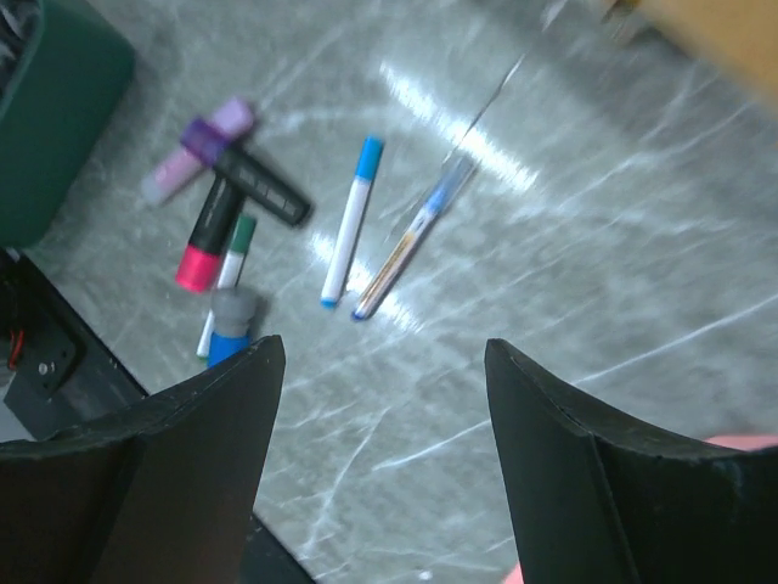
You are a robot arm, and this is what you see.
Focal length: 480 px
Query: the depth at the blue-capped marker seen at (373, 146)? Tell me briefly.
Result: 327 mm or so.
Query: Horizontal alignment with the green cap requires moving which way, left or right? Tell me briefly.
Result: Should be left.
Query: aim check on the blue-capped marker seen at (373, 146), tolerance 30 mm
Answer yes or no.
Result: No
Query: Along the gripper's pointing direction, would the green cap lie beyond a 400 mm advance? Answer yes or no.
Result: No
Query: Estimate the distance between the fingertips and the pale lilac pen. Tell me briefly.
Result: approx 273 mm
